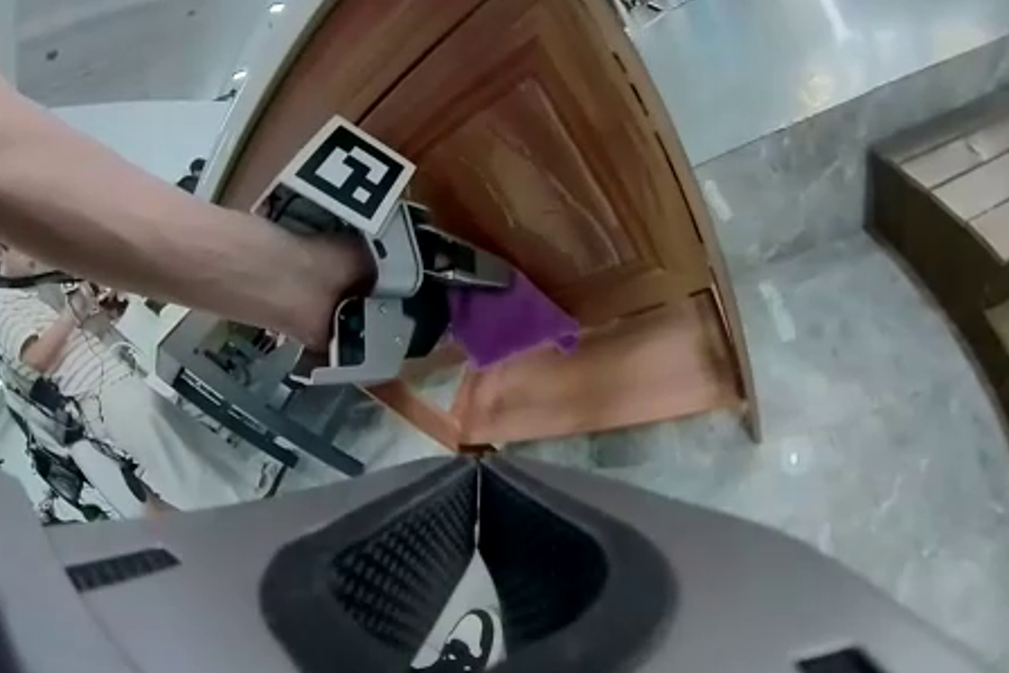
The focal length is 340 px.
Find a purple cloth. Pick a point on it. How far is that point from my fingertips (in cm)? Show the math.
Where the fingertips would meet: pixel (455, 451), depth ≈ 10.7 cm
Purple cloth: pixel (498, 325), depth ≈ 28.2 cm
Ahead = object depth - fingertip depth = 28.2 - 10.7 = 17.5 cm
Right of the fingertips ≈ 2.5 cm
Down from the fingertips ≈ -2.5 cm
Total distance = √(ahead² + right² + down²) = √(17.5² + 2.5² + (-2.5)²) = 17.9 cm
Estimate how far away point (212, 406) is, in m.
1.326
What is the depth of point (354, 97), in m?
0.242
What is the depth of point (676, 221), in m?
0.249
